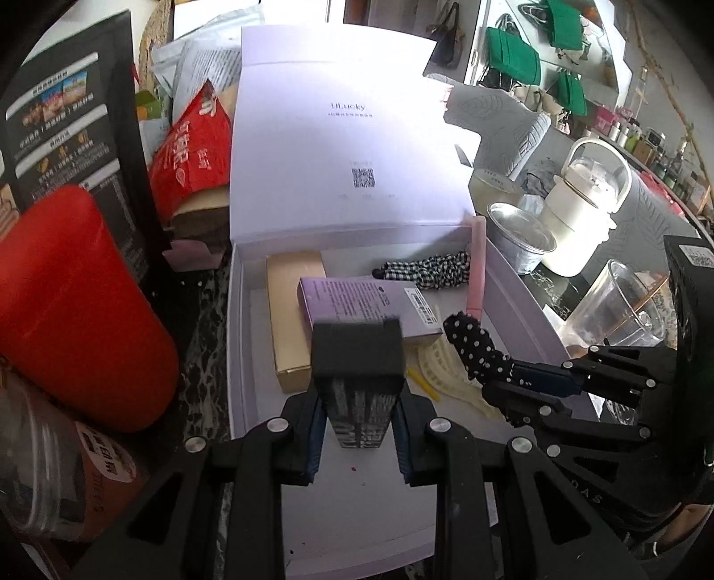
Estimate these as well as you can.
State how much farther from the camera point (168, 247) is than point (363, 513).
85 mm
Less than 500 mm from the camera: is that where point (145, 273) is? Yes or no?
Yes
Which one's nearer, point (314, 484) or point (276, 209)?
Point (314, 484)
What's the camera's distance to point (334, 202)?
208 mm
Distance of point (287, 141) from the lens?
202 mm
